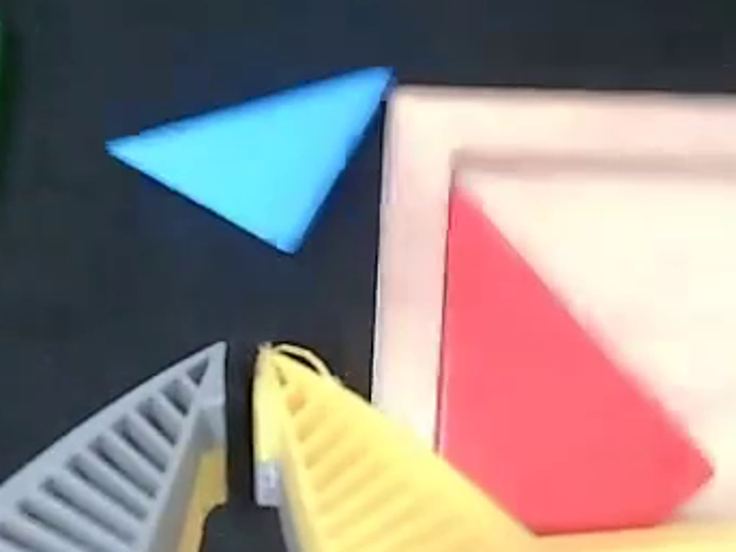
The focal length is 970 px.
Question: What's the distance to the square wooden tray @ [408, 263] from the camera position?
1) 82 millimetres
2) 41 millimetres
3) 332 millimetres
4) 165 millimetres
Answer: 4)

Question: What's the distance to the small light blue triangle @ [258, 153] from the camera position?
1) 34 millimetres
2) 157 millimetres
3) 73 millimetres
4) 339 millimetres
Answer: 2)

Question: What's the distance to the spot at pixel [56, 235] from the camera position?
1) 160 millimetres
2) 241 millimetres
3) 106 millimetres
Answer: 1)

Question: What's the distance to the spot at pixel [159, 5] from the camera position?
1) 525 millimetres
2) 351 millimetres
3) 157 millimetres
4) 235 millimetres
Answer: 3)

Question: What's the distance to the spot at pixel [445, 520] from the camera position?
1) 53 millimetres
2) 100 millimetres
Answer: 2)

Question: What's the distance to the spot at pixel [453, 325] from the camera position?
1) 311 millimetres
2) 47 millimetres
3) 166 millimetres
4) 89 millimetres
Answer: 3)

